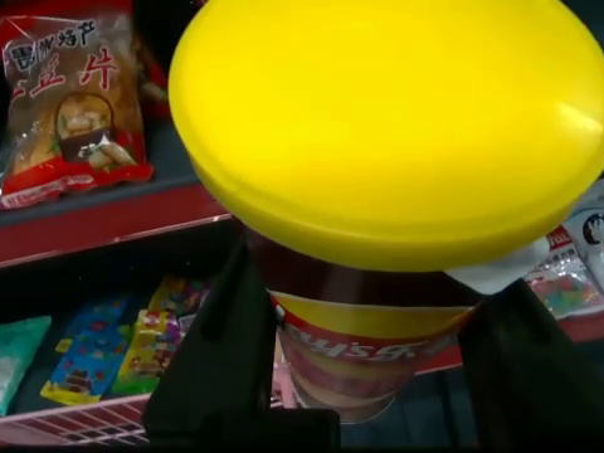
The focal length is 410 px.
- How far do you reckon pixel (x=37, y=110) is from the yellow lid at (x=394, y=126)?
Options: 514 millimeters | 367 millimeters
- 514 millimeters
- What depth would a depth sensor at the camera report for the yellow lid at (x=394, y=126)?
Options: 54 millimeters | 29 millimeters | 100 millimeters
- 54 millimeters
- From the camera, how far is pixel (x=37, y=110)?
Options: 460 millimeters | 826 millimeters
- 460 millimeters
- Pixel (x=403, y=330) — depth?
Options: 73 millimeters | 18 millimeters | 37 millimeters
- 73 millimeters
